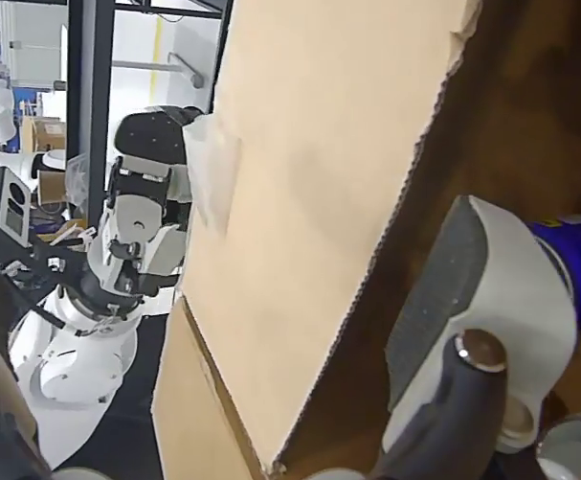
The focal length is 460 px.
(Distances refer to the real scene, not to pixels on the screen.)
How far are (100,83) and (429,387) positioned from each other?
603mm

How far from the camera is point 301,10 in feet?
0.465

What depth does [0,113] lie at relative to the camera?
1.297 meters

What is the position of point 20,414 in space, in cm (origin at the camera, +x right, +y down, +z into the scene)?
(-4.6, 3.0, 7.6)

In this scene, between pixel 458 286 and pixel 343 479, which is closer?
pixel 343 479

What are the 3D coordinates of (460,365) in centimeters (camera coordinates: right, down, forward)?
(2.6, 2.0, 7.9)

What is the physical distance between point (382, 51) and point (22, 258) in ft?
0.983

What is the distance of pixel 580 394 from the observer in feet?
0.781

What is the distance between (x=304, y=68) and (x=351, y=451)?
16.1 centimetres

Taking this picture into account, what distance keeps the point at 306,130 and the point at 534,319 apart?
0.286ft

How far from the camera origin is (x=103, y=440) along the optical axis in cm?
83.3

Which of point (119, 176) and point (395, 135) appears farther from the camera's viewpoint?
point (119, 176)

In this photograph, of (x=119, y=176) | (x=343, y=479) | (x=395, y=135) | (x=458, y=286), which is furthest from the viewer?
(x=119, y=176)

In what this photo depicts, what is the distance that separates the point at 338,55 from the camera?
0.431 ft

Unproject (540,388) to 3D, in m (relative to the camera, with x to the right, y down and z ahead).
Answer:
(0.042, 0.025, 0.087)

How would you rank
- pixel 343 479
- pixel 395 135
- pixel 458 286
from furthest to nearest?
pixel 395 135, pixel 458 286, pixel 343 479

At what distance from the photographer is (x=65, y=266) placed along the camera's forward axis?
36.1 cm

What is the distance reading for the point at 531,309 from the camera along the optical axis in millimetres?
85

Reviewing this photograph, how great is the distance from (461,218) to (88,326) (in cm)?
35.4

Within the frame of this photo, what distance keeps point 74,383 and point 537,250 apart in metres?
0.423

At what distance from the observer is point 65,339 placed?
389 millimetres

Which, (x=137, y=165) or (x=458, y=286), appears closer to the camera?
(x=458, y=286)

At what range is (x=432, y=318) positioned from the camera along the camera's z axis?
93 mm
